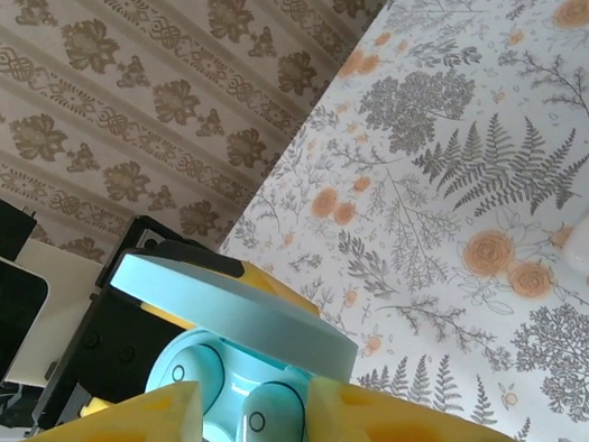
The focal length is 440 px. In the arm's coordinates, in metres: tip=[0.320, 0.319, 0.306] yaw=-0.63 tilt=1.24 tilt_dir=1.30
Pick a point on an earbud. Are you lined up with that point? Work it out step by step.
Earbud: at (269, 434)
Spot straight below the gripper: (262, 401)
Offset right in the picture ≈ 0.001 m
Offset up in the picture ≈ -0.007 m
Picture right, in the arm's axes = (cos(yaw), sin(yaw)) = (cos(-0.63), sin(-0.63)) = (0.808, -0.589)
Picture up, in the arm's axes = (-sin(yaw), cos(yaw)) = (0.589, 0.808)
Move = offset right × picture right + offset up × picture up = 0.001 × (0.808, -0.589) + (-0.007) × (0.589, 0.808) = (-0.003, -0.006) m
Goal = tip + move = (0.320, 0.319) + (-0.003, -0.006) = (0.317, 0.313) m
Distance to move = √((-0.003)² + (-0.006)²) = 0.007 m
Lined up (within 0.02 m)? 0.007 < 0.02, so yes
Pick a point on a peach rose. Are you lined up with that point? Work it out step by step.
Peach rose: at (489, 249)
Spot straight below the gripper: (262, 401)
Offset right in the picture ≈ -0.010 m (as if seen from straight overhead; perspective puts the point's pixel right of the landing spot)
Offset up in the picture ≈ 0.181 m
Picture right, in the arm's axes = (cos(yaw), sin(yaw)) = (cos(-0.63), sin(-0.63)) = (0.808, -0.589)
Picture up, in the arm's axes = (-sin(yaw), cos(yaw)) = (0.589, 0.808)
Move = offset right × picture right + offset up × picture up = -0.010 × (0.808, -0.589) + 0.181 × (0.589, 0.808) = (0.099, 0.152) m
Goal = tip + move = (0.320, 0.319) + (0.099, 0.152) = (0.419, 0.471) m
Distance to move = √(0.099² + 0.152²) = 0.181 m
Lined up (within 0.02 m)? 0.181 ≥ 0.02, so no
